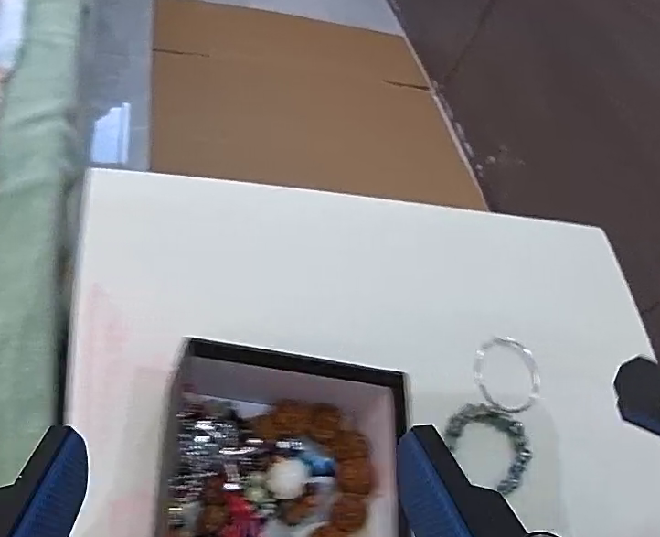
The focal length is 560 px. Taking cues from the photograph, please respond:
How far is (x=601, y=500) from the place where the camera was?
0.331 m

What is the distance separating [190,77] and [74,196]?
832 millimetres

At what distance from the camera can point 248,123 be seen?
1069mm

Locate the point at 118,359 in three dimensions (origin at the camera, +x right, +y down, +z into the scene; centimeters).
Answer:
(-10.7, 4.7, 27.0)

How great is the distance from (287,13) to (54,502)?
146.2cm

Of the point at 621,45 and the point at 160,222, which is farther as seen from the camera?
the point at 621,45

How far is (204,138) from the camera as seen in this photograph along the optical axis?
1010 mm

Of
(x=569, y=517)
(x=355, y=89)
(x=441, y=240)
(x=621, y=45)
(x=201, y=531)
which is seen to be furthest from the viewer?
(x=355, y=89)

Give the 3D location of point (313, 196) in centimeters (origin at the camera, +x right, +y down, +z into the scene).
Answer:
(-1.1, -4.9, 38.5)

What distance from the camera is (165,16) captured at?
119.4cm

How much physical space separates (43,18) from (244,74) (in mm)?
768

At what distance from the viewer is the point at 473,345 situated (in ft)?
1.193

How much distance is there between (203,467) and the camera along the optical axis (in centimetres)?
23.4

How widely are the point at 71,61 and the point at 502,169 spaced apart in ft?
3.076

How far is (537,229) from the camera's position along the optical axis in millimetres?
457

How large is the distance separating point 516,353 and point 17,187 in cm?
34.7

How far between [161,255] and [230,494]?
0.147m

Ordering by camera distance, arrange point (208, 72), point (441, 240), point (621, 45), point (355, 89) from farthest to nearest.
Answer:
point (355, 89) > point (208, 72) > point (621, 45) > point (441, 240)

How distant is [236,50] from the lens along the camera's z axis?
119.5 centimetres

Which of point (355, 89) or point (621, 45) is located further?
point (355, 89)

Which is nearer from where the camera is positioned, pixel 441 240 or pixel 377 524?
pixel 377 524

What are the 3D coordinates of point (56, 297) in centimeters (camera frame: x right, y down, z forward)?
(-15.3, 1.6, 29.0)

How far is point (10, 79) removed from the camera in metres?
0.355
